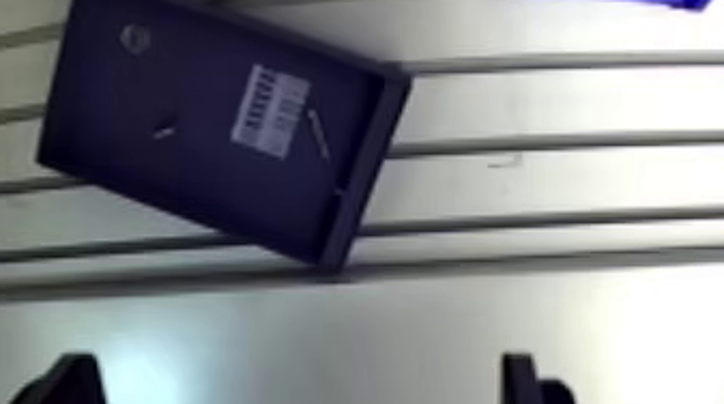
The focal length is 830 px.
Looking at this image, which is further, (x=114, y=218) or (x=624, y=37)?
(x=114, y=218)

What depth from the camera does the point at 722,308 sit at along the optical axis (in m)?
0.500

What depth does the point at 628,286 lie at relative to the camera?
0.504 metres

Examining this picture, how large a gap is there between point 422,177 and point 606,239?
124mm

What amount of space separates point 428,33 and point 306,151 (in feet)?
0.336

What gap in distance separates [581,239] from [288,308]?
193 mm

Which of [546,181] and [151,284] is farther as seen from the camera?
[151,284]

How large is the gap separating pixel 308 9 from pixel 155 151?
5.18 inches

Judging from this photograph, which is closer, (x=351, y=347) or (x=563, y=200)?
(x=563, y=200)

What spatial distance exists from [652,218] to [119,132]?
344mm

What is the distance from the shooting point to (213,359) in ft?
1.808

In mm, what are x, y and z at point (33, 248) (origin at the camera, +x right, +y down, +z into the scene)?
(-233, 29, 551)

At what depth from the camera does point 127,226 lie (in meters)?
0.537

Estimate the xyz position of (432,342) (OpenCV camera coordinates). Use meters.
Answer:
(0.046, 0.091, 0.530)

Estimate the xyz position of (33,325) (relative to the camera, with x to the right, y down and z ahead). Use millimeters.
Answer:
(-234, 83, 545)

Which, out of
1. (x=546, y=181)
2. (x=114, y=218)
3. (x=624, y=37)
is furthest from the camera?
(x=114, y=218)

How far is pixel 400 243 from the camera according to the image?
52.3 centimetres

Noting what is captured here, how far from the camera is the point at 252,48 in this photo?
0.487m

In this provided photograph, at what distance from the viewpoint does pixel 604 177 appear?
492mm

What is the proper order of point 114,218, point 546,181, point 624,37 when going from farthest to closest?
point 114,218 > point 546,181 > point 624,37

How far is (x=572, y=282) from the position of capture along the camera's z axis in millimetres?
508

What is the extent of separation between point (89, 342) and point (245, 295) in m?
0.124

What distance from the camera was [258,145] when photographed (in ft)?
1.656
